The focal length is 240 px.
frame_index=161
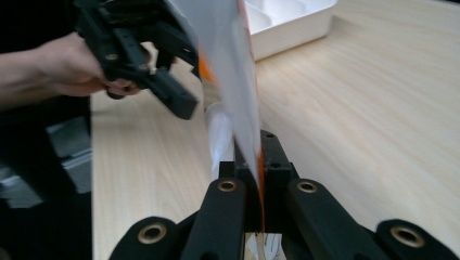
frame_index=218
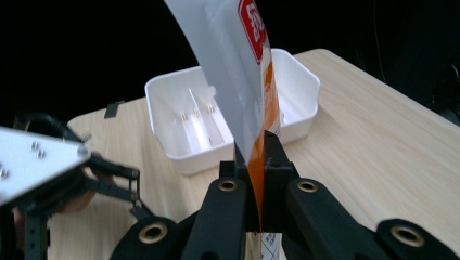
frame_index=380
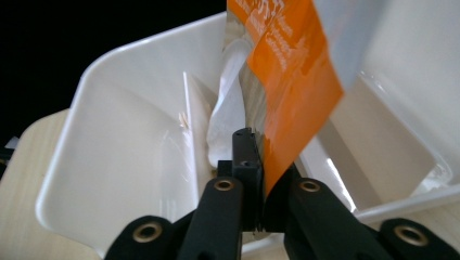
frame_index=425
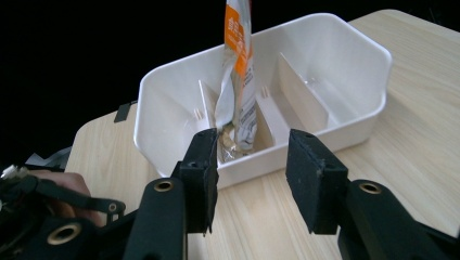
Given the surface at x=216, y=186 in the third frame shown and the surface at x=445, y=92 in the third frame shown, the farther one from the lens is the surface at x=445, y=92 in the third frame shown.
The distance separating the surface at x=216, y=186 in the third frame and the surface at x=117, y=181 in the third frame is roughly 10.8 cm.
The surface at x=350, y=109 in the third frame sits 19.8 cm from the camera.
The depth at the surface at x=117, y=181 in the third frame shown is 15.2 cm.
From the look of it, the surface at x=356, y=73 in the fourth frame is 25.3 cm from the camera.
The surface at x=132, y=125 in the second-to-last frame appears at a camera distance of 19.1 cm.
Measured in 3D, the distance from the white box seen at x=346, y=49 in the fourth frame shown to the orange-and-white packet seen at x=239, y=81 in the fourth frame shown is 13.2 cm.
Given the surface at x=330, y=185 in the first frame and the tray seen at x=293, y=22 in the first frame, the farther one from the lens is the tray seen at x=293, y=22 in the first frame.
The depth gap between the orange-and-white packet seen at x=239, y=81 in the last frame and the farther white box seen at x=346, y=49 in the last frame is 3.8 cm.
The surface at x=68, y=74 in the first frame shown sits 22.7 cm from the camera.
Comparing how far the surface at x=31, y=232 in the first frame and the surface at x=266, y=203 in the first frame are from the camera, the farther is the surface at x=31, y=232 in the first frame.
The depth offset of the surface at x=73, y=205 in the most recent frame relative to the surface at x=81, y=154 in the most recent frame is -20.4 cm.
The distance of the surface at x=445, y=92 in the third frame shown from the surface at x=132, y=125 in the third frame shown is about 22.6 cm.
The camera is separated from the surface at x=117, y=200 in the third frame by 14.5 cm.
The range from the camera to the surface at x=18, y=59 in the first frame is 23.9 cm.
